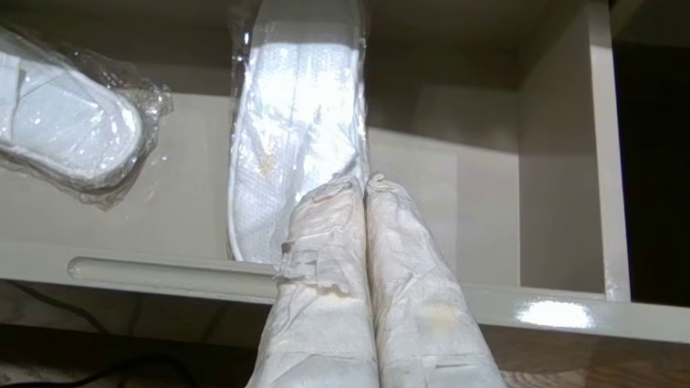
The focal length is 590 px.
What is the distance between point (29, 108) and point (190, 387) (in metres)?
0.465

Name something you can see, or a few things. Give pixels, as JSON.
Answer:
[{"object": "cable", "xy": [67, 385]}]

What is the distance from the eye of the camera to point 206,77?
1.716 ft

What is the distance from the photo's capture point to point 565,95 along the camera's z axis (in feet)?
1.290

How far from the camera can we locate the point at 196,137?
504 millimetres

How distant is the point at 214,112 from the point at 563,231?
0.982 feet

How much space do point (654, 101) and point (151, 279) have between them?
0.936 m

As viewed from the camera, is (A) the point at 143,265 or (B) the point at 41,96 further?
(B) the point at 41,96

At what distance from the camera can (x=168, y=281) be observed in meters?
0.249

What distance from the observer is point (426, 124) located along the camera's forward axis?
0.500 m

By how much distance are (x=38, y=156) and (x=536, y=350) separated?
0.398 meters

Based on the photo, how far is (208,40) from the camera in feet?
1.754

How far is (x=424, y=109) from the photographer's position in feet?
1.652

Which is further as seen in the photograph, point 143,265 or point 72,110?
point 72,110

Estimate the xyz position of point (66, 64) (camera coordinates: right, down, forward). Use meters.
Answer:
(-0.235, -0.109, 0.489)

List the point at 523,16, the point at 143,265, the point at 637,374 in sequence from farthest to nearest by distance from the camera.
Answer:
the point at 637,374
the point at 523,16
the point at 143,265

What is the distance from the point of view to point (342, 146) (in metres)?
0.422

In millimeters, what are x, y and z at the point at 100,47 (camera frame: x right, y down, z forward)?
(-219, -130, 522)
